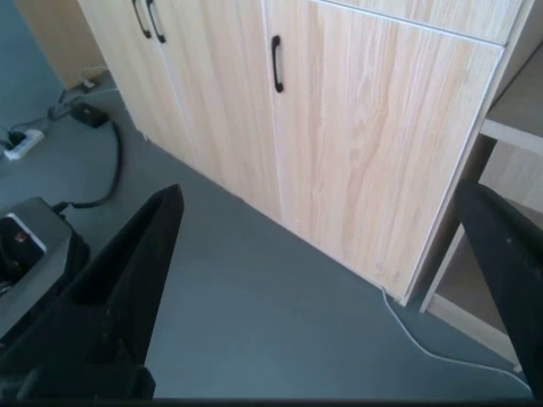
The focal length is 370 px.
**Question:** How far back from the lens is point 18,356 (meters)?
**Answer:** That's 0.071 m.

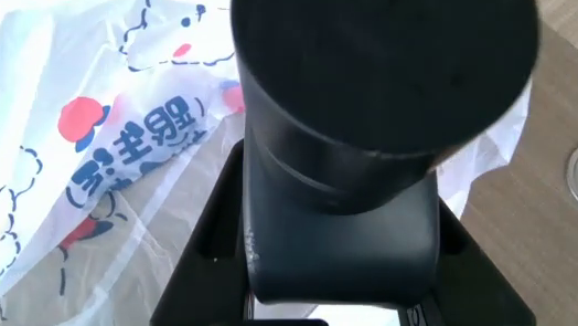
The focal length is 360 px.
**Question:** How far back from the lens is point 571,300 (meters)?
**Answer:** That's 0.249 m.

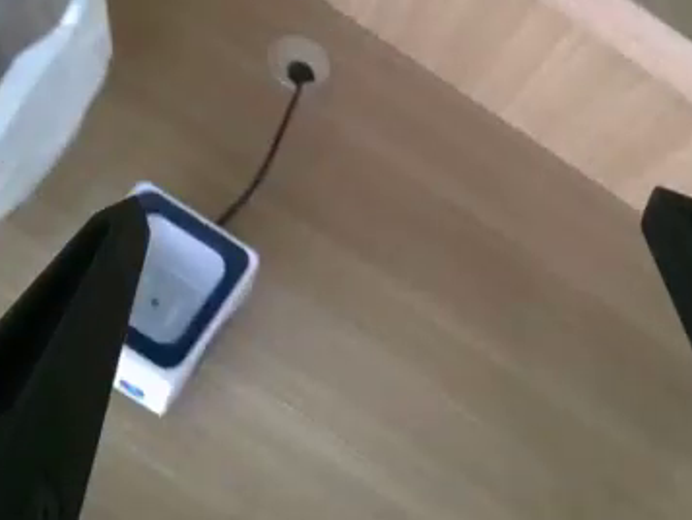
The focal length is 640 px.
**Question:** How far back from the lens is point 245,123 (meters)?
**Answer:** That's 0.510 m.

